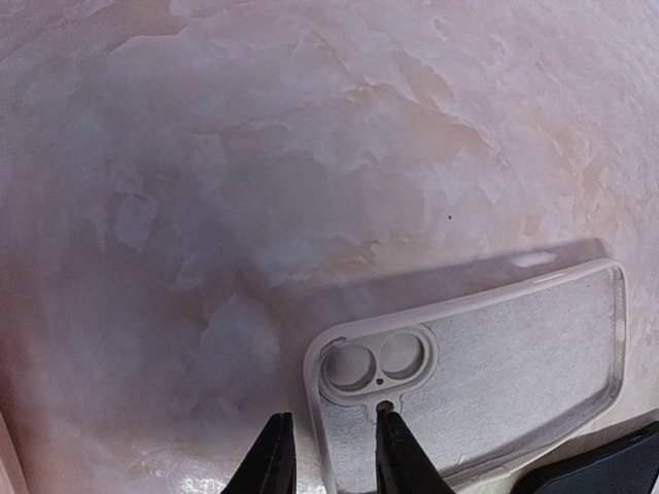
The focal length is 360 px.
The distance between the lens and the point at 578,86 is 5.7in.
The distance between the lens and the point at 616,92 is 6.1in.
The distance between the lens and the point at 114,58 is 4.0in.
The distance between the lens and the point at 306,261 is 4.5in.
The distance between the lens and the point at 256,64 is 4.4in.
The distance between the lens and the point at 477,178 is 5.0in.
